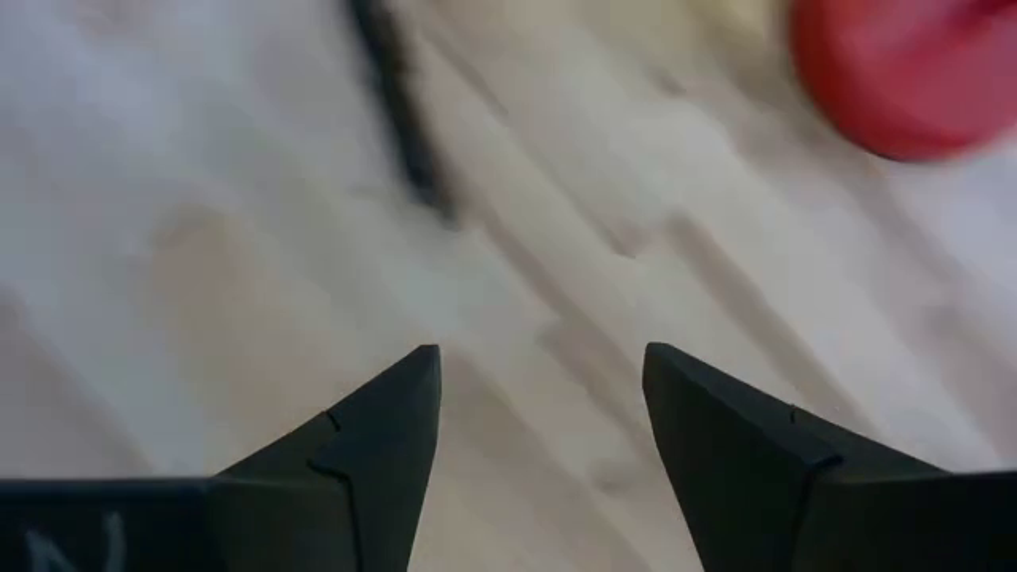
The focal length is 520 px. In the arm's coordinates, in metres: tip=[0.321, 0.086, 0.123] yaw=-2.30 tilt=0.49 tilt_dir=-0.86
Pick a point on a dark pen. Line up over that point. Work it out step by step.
Dark pen: pixel (375, 24)
Where the gripper would land: (510, 363)
Error right in the picture ~ -0.066 m
Error up in the picture ~ 0.166 m
Picture right, in the arm's axes = (cos(yaw), sin(yaw)) = (cos(-2.30), sin(-2.30)) = (-0.666, -0.746)
Picture up, in the arm's axes = (-sin(yaw), cos(yaw)) = (0.746, -0.666)
Move = error right * picture right + error up * picture up = -0.066 * (-0.666, -0.746) + 0.166 * (0.746, -0.666) = (0.168, -0.061) m
Target = tip + move = (0.321, 0.086) + (0.168, -0.061) = (0.489, 0.025) m
Distance to move = sqrt(0.168**2 + (-0.061)**2) = 0.179 m
Lined up already (within 0.02 m)? 0.179 >= 0.02, so no
